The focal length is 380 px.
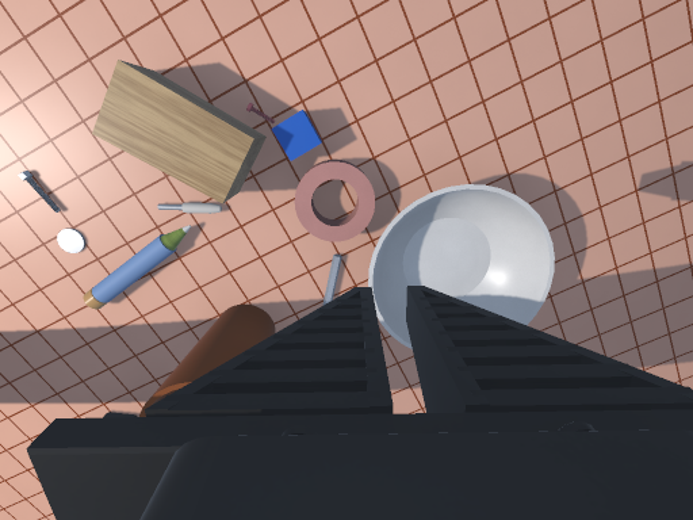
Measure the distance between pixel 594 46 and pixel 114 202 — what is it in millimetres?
341

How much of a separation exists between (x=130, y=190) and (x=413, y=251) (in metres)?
0.208

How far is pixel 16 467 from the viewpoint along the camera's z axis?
34.7 cm

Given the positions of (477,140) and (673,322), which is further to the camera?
(673,322)

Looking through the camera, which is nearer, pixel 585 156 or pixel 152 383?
pixel 585 156

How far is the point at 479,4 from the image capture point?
9.20 inches

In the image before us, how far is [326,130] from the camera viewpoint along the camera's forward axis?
10.07 inches

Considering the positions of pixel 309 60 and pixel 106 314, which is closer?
pixel 309 60

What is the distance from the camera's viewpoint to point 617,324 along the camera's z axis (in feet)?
1.031

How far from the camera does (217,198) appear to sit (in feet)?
0.744

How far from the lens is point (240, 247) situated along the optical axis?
282 millimetres

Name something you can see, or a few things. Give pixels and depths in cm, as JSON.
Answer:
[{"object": "plug", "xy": [192, 207], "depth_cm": 26.3}, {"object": "marker", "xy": [134, 268], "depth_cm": 26.9}, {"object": "bolt", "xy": [259, 113], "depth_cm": 24.7}, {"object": "block", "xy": [297, 134], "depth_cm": 23.5}, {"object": "bowl", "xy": [463, 255], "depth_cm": 28.5}]

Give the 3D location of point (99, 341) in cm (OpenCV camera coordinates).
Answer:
(-20.1, 6.7, 30.5)

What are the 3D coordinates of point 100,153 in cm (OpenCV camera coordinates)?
(-16.8, -7.3, 25.7)

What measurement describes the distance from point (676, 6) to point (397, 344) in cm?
29.4

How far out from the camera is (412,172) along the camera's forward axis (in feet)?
0.876

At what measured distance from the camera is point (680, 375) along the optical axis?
1.096ft

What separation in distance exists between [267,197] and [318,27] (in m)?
0.113
